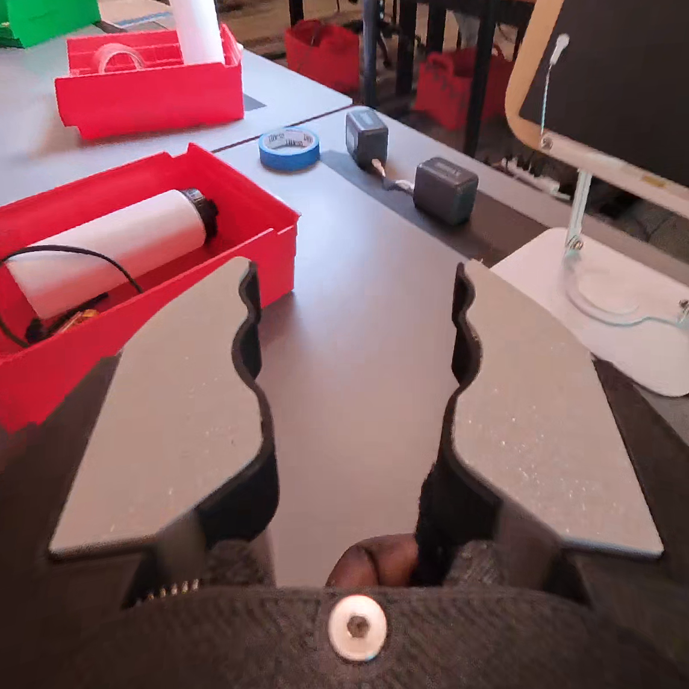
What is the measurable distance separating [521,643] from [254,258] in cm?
42.9

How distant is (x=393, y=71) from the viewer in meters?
2.847

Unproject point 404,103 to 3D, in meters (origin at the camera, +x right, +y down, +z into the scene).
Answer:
(0.330, -1.363, 2.532)

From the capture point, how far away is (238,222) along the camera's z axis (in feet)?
1.835

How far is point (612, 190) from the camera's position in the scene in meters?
1.868

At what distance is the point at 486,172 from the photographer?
703 millimetres

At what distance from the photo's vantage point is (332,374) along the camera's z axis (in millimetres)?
465

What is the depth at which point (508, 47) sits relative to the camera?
9.282 feet

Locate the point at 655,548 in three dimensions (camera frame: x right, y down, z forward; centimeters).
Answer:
(3.9, 2.5, 6.4)

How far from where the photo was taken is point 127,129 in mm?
781

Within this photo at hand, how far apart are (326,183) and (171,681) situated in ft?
2.280

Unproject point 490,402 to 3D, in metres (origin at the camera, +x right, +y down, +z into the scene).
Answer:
(0.025, 0.009, 0.083)

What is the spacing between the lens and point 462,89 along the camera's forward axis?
2071 mm

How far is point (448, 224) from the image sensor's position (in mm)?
619
